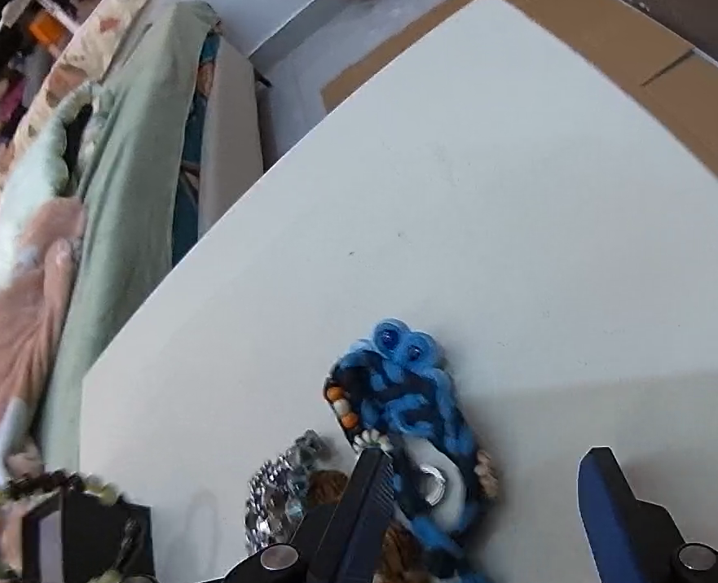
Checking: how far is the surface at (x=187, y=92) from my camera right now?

99 centimeters

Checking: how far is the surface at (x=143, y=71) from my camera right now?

98 centimeters

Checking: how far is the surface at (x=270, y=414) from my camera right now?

22 centimeters

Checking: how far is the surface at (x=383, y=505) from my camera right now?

10 centimeters

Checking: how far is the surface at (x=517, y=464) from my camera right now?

13 centimeters

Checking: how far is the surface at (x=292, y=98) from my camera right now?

142 centimeters

